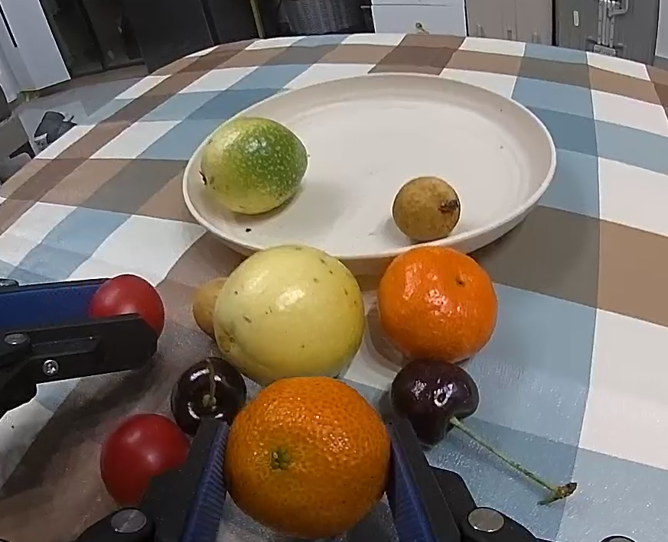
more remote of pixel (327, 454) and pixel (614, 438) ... pixel (614, 438)
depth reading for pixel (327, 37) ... 49.0 cm
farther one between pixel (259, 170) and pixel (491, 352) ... pixel (259, 170)
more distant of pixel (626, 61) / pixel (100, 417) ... pixel (626, 61)
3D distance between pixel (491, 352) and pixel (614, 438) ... 5.5 cm
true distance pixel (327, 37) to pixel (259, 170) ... 35.8 cm
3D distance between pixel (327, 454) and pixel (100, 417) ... 12.1 cm
